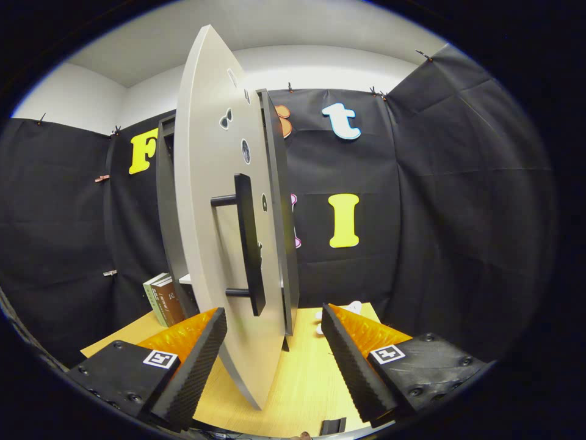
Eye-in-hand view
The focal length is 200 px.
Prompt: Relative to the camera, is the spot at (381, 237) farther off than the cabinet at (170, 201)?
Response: Yes

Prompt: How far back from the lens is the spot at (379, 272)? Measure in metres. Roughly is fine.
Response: The spot at (379, 272) lies at roughly 1.05m from the camera.

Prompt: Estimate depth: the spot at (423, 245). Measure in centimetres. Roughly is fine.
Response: The range from the camera to the spot at (423, 245) is 91cm.

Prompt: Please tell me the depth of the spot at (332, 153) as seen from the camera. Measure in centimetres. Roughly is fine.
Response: From where the picture was taken, the spot at (332, 153) is about 99cm away.

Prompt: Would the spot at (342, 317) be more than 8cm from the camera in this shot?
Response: Yes

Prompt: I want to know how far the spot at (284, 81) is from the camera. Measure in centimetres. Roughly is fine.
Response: In camera coordinates, the spot at (284, 81) has a depth of 96cm.

